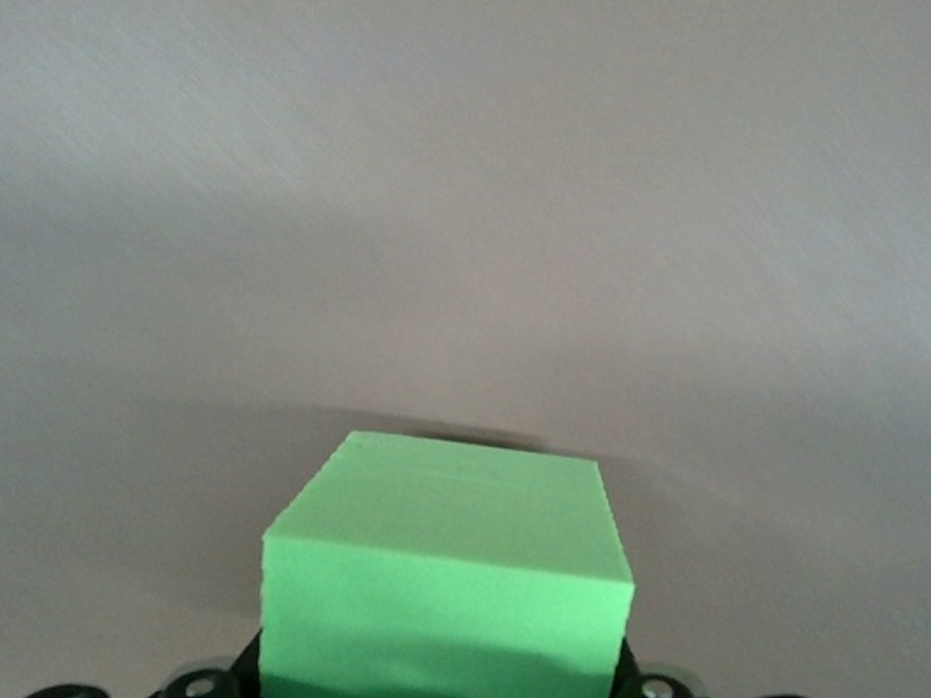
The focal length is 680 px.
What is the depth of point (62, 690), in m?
0.109
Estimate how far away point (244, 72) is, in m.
0.172
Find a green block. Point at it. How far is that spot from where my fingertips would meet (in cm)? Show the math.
Where the fingertips would meet: pixel (448, 643), depth ≈ 16.4 cm
Green block: pixel (447, 584), depth ≈ 10.6 cm
Forward = object depth - fingertip depth = 10.6 - 16.4 = -5.8 cm
Right of the fingertips ≈ 0.4 cm
Down from the fingertips ≈ -3.1 cm
Distance = sqrt(forward^2 + right^2 + down^2) = sqrt((-5.8)^2 + 0.4^2 + (-3.1)^2) = 6.6 cm
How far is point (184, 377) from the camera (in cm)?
18.7
